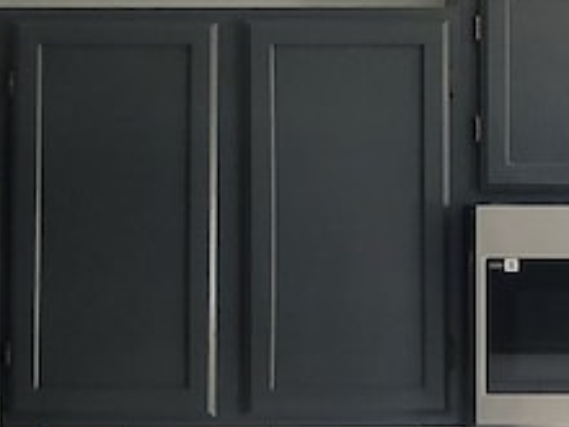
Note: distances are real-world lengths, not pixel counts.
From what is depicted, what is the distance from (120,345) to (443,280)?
545mm

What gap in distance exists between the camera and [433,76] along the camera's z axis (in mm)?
2126

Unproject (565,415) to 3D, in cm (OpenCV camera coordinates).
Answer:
(45, 32, 204)

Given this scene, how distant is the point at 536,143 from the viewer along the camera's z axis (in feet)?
6.88

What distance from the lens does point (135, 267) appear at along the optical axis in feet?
6.96

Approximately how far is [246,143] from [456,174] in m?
0.35

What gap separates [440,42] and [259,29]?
30 cm

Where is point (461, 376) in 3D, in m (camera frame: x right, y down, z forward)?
(0.29, 0.27, 2.10)

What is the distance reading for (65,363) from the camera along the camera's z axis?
2.11m

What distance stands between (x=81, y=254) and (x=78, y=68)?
1.02 feet

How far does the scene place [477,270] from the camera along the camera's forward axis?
206cm

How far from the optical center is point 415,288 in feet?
6.92

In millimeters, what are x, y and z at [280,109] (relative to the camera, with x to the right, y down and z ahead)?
(-6, -172, 2131)

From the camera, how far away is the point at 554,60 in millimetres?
2109

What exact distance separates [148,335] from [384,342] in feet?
1.28

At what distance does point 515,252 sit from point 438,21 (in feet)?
1.33

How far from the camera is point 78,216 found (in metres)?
2.12

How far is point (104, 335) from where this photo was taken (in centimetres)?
212
